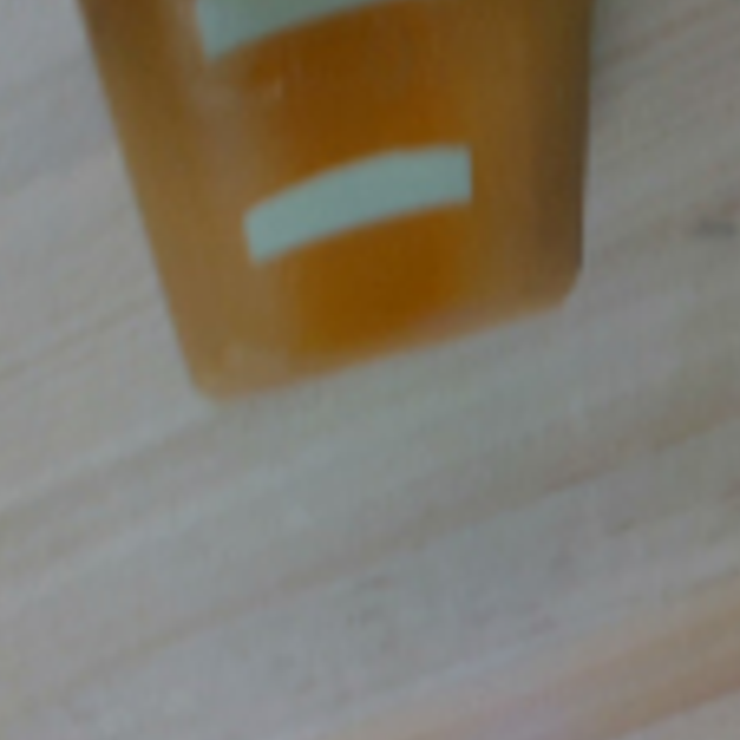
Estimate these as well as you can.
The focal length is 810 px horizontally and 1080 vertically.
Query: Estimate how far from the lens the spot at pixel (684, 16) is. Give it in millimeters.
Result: Around 96 millimeters
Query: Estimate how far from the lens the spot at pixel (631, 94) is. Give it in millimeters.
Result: Around 100 millimeters
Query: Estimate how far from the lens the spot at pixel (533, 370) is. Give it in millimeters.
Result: Around 121 millimeters
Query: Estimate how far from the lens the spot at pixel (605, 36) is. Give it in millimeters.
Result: Around 96 millimeters
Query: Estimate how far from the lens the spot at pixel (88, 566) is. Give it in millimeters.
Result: Around 133 millimeters
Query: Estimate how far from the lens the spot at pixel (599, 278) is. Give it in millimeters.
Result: Around 114 millimeters
